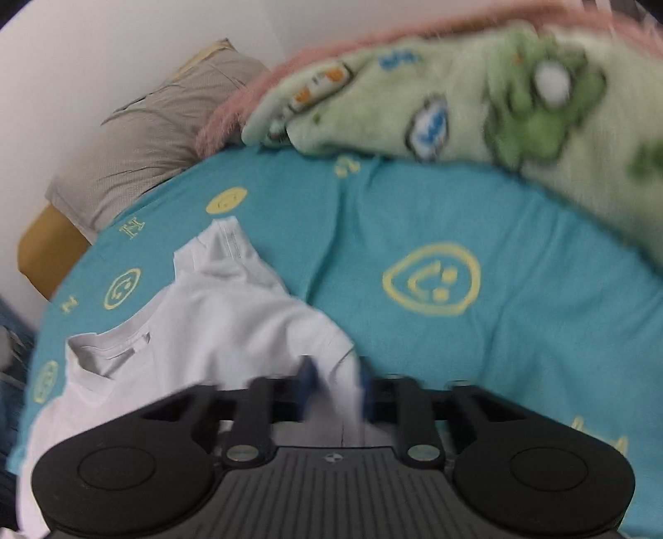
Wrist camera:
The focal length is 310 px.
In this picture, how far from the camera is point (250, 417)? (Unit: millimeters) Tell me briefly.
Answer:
Point (250, 417) appears at a camera distance of 75mm.
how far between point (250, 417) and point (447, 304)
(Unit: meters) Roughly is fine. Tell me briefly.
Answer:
A string stretched from point (250, 417) to point (447, 304) would measure 0.14m.
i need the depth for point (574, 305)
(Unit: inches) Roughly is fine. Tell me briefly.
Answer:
The z-distance from the camera to point (574, 305) is 6in.
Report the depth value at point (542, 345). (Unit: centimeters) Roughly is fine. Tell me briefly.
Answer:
In camera coordinates, point (542, 345) has a depth of 14cm.
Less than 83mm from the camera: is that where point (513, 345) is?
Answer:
Nope.
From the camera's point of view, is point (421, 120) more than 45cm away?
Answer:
Nope.
